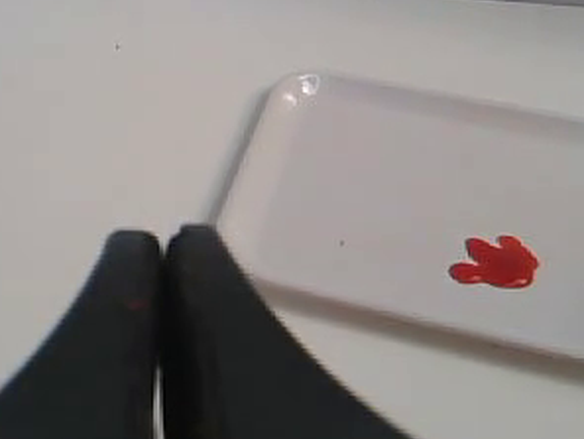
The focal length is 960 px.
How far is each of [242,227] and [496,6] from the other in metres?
0.303

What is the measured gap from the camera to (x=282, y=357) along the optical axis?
91 millimetres

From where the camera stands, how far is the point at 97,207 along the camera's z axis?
444mm

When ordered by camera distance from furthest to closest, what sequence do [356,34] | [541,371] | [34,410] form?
[356,34]
[541,371]
[34,410]

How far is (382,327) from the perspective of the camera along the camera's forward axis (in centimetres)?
40.5

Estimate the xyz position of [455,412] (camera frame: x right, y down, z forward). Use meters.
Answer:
(0.057, 0.068, 0.376)

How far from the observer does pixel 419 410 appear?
1.229 ft

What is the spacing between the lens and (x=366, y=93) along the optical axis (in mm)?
549

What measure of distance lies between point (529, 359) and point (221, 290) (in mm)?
316

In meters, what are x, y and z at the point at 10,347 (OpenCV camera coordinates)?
(-0.107, 0.049, 0.370)

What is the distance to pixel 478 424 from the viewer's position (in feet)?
1.225

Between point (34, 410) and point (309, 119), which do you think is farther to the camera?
point (309, 119)

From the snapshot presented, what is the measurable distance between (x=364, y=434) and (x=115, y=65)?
0.492 metres

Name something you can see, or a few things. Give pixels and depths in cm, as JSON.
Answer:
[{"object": "tray", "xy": [358, 182], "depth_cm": 48.1}, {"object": "sauce blob", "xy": [492, 262], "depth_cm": 44.4}]

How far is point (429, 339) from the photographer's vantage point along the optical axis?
404 millimetres

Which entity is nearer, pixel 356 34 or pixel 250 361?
pixel 250 361

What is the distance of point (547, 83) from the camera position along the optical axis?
1.905 feet

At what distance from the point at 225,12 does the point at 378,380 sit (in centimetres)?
30.9
